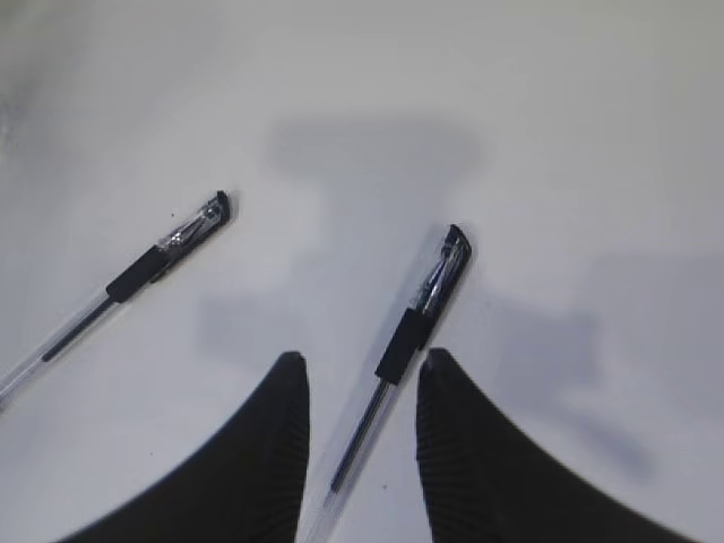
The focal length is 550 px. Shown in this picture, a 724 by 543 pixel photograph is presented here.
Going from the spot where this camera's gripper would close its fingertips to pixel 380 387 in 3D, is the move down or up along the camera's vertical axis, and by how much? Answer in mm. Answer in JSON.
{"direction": "down", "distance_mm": 28}

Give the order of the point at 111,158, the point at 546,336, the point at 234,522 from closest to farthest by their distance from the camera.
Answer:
1. the point at 234,522
2. the point at 546,336
3. the point at 111,158

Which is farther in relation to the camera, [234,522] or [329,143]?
[329,143]

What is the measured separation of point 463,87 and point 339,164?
0.063 m

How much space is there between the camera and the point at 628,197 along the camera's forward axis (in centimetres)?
21.5

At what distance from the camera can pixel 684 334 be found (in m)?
0.199

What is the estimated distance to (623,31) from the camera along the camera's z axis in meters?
0.233

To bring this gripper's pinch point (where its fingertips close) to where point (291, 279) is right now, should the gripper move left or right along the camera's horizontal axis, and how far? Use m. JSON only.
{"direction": "left", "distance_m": 0.030}

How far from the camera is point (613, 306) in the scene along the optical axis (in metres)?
0.207

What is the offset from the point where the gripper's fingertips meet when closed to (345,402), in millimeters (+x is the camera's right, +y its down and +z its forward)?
(-6, 35, 100)

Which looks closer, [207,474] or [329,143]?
[207,474]

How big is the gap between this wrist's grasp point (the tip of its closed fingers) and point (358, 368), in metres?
0.105

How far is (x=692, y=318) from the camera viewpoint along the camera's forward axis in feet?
0.654

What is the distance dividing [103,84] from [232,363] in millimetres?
167

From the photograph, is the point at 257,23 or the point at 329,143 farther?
the point at 257,23

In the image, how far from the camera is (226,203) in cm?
25.1

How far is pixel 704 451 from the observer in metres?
0.189

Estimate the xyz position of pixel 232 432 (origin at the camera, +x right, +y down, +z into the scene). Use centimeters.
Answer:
(-2.0, 2.8, 8.5)

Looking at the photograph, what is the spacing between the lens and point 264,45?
10.82 inches

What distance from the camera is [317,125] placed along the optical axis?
0.256 m

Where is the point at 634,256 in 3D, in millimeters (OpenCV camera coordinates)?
(101, 3, 209)

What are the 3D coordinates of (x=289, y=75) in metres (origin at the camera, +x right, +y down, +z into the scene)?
(-0.036, -0.083, 0.267)

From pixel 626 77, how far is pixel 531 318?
4.20 inches

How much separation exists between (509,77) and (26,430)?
26.5 cm

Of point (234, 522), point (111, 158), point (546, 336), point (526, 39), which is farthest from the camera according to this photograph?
point (111, 158)

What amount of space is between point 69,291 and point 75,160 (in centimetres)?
6.8

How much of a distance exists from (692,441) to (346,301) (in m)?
0.133
